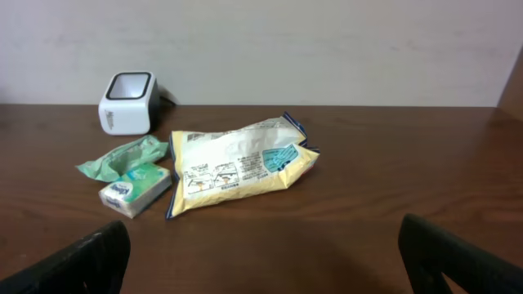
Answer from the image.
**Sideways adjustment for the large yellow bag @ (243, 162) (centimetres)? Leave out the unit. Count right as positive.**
-2.0

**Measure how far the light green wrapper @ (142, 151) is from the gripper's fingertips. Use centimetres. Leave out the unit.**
34.6

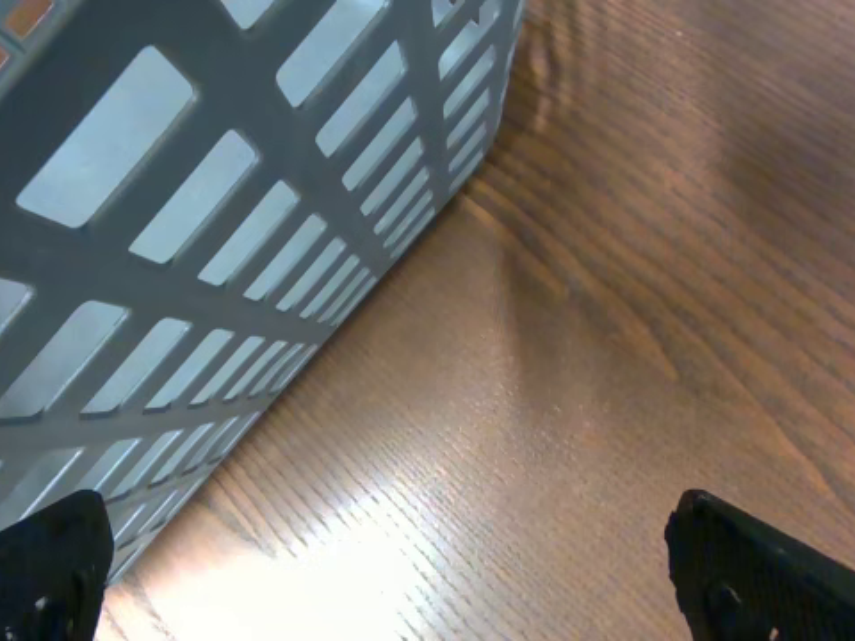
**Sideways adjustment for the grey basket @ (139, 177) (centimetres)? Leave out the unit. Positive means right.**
-3.3

